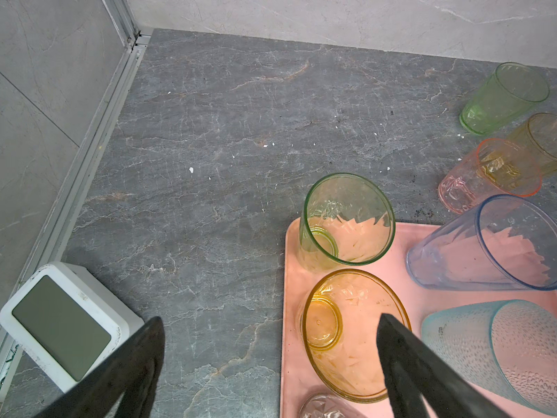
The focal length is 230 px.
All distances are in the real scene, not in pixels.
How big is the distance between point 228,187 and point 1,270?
13.09 inches

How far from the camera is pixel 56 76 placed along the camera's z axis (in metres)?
0.367

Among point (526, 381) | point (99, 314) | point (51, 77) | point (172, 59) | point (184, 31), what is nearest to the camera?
point (526, 381)

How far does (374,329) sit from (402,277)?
0.142 meters

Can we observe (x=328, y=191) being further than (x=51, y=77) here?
No

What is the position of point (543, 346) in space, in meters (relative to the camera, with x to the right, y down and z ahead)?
(0.226, 0.110, 0.211)

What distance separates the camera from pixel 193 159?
38.5cm

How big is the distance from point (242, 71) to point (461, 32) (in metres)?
0.482

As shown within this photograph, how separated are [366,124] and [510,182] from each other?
0.222 meters

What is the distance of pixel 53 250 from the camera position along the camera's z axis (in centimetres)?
33.9

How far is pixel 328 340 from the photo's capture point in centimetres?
30.1

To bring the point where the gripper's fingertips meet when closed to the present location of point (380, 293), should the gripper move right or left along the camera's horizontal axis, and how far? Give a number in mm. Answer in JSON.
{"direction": "right", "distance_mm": 89}

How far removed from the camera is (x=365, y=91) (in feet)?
1.533

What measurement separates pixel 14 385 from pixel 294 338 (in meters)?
0.322

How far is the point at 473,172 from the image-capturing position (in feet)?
1.052

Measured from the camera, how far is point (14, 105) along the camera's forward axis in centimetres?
31.0

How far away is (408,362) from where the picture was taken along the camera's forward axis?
0.257 ft

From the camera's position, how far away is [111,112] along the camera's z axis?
17.47 inches

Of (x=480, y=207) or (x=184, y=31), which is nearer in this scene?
(x=480, y=207)

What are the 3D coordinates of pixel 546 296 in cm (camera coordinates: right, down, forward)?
(37.9, 11.6, 34.6)

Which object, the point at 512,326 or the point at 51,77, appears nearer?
the point at 512,326

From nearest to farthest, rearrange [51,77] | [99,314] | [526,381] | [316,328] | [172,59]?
[526,381] < [99,314] < [316,328] < [51,77] < [172,59]

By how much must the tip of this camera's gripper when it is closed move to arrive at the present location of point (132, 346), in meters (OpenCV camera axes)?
(-0.044, -0.005, -0.019)

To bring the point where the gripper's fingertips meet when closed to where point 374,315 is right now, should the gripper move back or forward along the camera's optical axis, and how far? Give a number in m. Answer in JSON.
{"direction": "forward", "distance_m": 0.135}

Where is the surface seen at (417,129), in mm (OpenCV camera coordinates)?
(263, -141, 442)

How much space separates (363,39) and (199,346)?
63.4cm

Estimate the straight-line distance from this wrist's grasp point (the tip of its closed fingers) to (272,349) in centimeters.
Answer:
23.4
